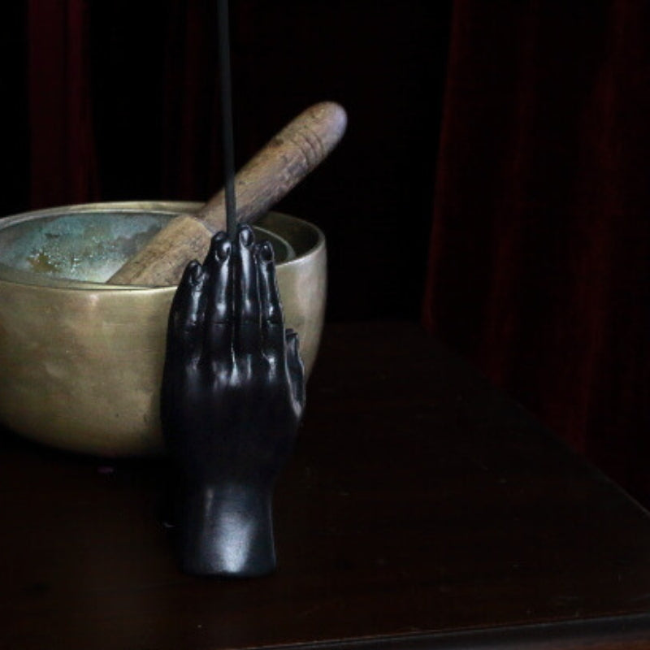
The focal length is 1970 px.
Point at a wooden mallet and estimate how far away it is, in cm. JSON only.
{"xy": [248, 191], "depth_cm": 79.8}
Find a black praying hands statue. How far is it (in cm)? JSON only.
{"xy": [229, 406], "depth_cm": 67.2}
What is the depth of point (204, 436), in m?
0.68
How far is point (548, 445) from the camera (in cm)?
79.8
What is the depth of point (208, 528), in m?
0.68
